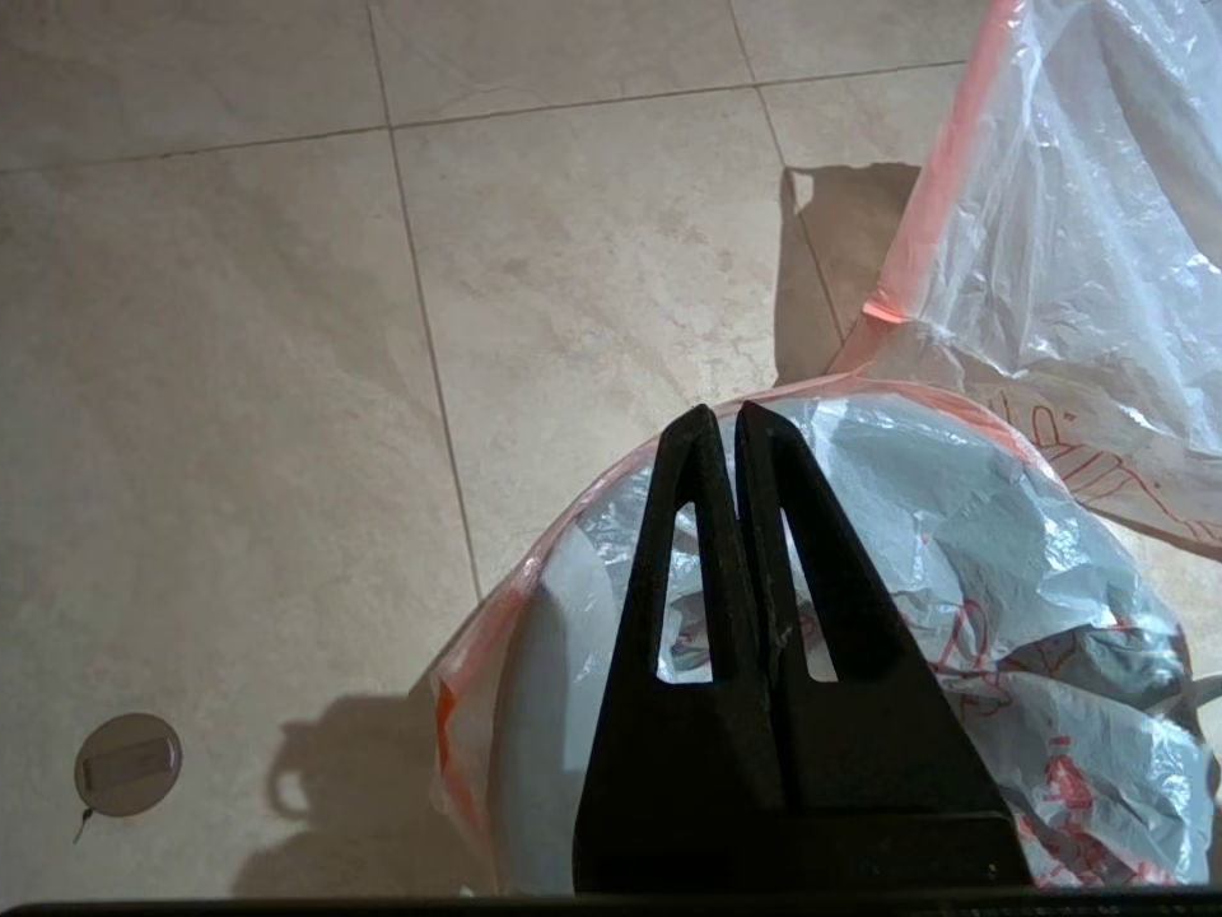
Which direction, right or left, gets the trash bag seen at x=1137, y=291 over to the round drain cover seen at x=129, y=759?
left
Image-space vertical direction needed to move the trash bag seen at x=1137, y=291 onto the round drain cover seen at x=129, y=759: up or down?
down
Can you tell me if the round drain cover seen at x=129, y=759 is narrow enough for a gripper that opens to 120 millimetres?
yep
